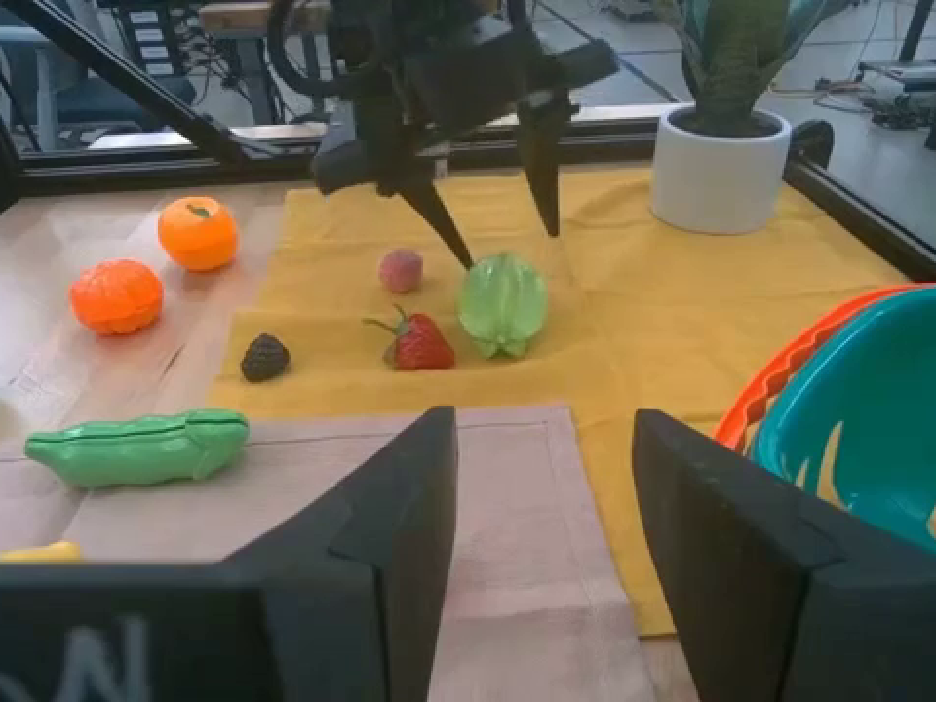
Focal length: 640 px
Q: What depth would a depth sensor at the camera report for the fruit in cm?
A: 36.9 cm
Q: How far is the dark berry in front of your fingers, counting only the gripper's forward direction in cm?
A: 23.4 cm
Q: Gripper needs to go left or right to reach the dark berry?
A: Left
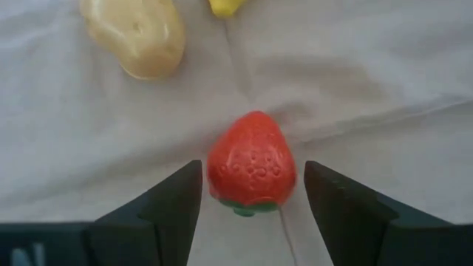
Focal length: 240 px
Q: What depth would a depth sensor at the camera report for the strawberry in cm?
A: 10.6 cm
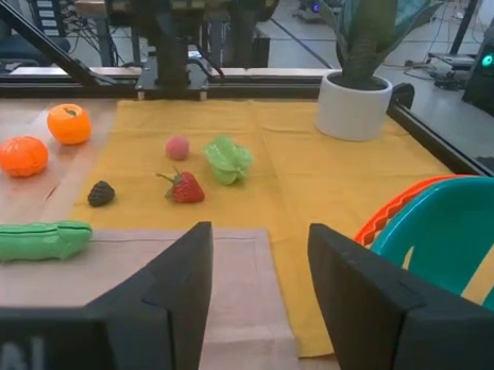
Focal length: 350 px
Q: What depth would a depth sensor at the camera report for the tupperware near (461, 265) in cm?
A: 26.3 cm
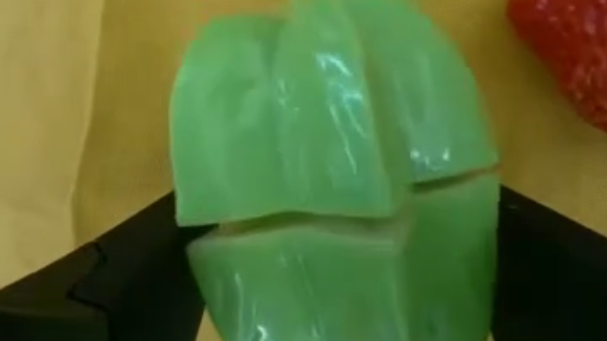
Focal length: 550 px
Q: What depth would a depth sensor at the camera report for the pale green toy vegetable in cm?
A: 7.4 cm
